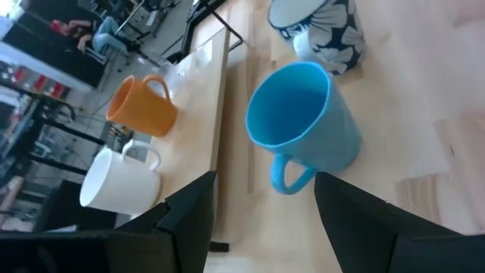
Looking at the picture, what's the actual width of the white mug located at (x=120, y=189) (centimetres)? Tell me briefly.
The white mug located at (x=120, y=189) measures 11.1 centimetres across.
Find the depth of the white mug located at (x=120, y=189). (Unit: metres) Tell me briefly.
The white mug located at (x=120, y=189) has a depth from the camera of 0.340 metres.
